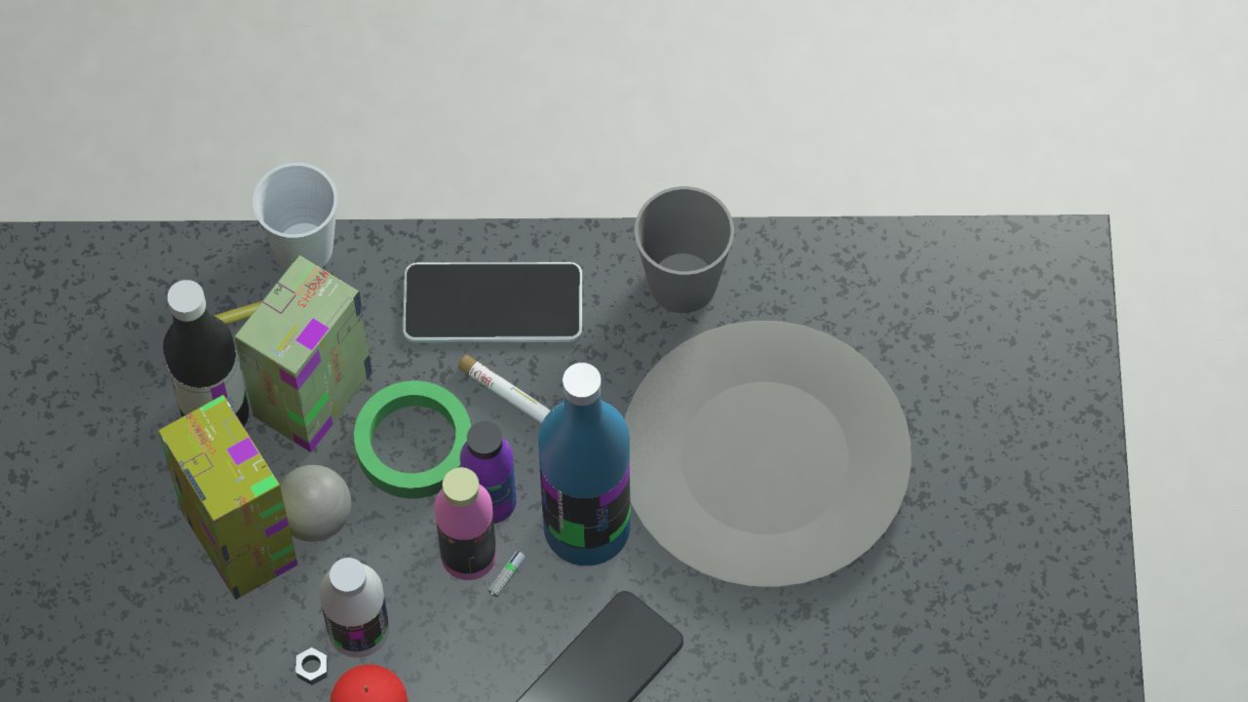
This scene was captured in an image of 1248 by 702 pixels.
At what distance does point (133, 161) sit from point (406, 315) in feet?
2.906

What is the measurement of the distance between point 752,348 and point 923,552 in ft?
0.793

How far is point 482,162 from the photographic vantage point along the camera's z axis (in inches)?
156.64

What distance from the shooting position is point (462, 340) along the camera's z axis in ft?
10.440

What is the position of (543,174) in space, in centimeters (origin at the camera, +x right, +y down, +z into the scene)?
(-9.0, -19.8, 397.2)

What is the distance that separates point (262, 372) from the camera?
3041mm

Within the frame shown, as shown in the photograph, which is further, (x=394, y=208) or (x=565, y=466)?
(x=394, y=208)

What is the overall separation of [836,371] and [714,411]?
114mm

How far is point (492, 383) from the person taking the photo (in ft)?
10.349

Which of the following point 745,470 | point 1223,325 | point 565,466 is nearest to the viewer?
point 565,466

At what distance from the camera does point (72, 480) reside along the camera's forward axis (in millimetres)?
3130

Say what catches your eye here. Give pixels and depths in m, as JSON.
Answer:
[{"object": "battery", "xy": [506, 573], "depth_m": 3.079}, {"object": "cup", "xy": [297, 213], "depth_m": 3.221}]

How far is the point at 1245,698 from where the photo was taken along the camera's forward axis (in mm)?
3701

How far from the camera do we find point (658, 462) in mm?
3124

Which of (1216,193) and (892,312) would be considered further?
(1216,193)

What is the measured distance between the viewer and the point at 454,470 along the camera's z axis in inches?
116.71

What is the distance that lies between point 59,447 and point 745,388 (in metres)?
0.610

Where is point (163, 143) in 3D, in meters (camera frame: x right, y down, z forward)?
(-0.517, -0.233, 3.991)
